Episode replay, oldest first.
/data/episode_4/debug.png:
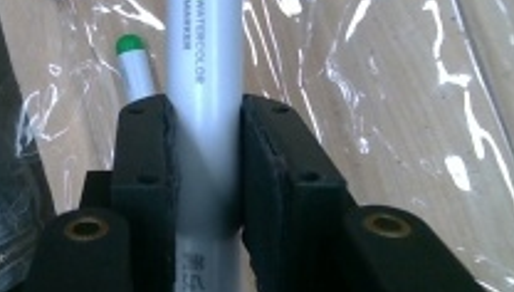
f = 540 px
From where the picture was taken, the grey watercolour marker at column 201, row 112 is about 4.2 in away.
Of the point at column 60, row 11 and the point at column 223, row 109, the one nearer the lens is the point at column 223, row 109.
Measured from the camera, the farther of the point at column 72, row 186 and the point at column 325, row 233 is the point at column 72, row 186.
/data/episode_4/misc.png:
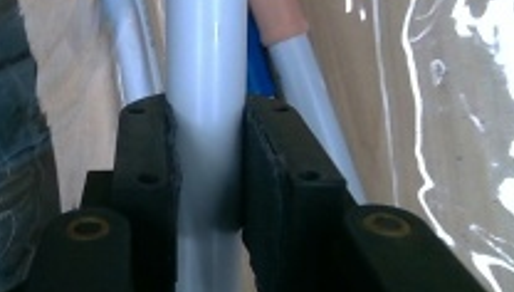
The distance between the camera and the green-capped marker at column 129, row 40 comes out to 7.4 in.
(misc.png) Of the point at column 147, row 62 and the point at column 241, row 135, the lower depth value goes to the point at column 241, row 135.
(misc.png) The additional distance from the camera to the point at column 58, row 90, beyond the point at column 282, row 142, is 4.3 in.
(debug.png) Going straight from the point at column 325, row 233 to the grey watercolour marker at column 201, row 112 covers 1.4 in.
